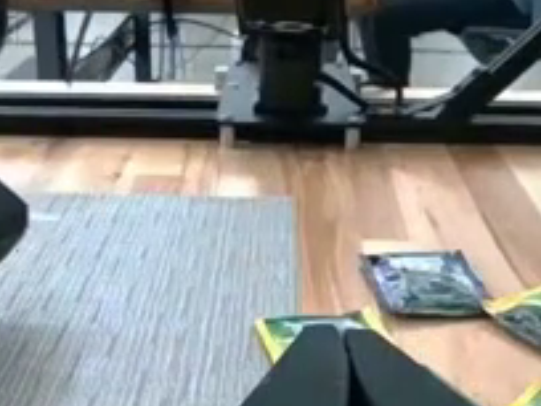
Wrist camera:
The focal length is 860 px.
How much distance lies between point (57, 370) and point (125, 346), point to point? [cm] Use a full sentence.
A straight line from point (57, 370) to point (125, 346) would be 3.8 cm long.
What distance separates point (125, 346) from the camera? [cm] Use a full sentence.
In camera coordinates, point (125, 346) has a depth of 43.9 cm.
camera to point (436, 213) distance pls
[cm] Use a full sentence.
Relative to the camera, point (436, 213) sits at a depth of 60.9 cm.
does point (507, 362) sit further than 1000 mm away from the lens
No
